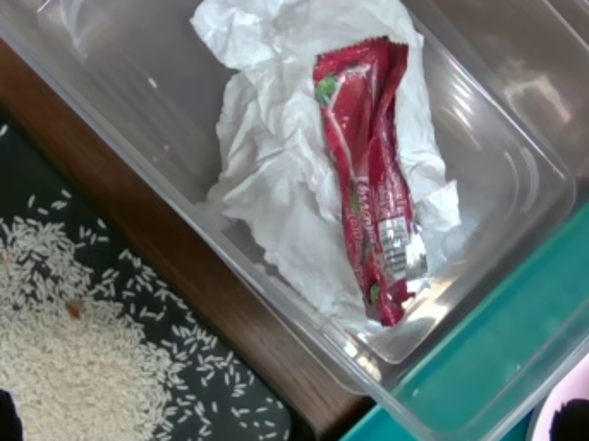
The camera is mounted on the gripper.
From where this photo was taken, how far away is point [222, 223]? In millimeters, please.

roughly 305 millimeters

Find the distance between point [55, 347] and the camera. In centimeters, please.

roughly 30.9 centimeters

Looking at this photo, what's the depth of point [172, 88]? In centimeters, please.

roughly 32.0 centimeters

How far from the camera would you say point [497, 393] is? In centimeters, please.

roughly 25.8 centimeters

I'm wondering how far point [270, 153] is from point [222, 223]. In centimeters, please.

roughly 5.6 centimeters

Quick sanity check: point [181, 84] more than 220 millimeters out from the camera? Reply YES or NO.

YES

